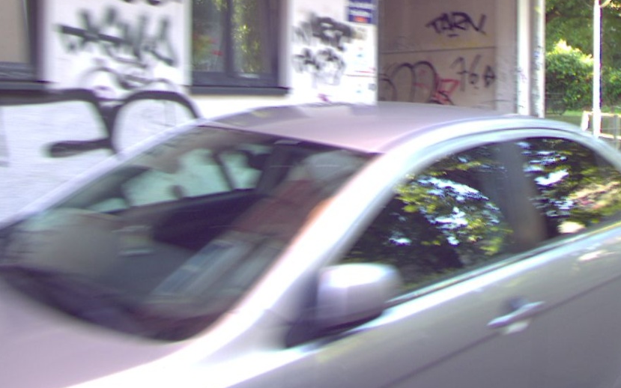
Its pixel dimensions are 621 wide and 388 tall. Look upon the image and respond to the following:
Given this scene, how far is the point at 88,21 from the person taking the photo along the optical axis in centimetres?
541

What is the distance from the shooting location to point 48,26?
528 cm

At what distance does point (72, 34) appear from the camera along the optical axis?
212 inches

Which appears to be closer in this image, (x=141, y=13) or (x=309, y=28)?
(x=141, y=13)

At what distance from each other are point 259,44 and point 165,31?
55.2 inches

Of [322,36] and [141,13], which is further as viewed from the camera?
[322,36]

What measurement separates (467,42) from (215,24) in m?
4.28

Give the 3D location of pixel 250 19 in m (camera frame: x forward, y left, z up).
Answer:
(7.04, 0.58, 1.62)

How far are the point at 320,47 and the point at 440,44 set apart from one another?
11.9 ft

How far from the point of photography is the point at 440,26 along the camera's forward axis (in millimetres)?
9922

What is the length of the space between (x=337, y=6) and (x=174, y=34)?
1822mm

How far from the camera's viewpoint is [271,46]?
678 cm

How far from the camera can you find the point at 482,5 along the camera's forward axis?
9.51 metres

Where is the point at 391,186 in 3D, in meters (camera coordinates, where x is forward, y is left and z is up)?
(4.25, -0.46, 0.04)

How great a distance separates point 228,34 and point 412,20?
15.3 feet

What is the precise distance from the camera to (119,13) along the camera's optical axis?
5.55 meters

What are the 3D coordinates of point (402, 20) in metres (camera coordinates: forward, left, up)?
(10.54, -1.34, 2.42)

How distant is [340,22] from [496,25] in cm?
317

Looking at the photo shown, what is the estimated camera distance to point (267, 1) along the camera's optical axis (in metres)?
6.75

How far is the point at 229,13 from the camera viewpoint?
6401 millimetres
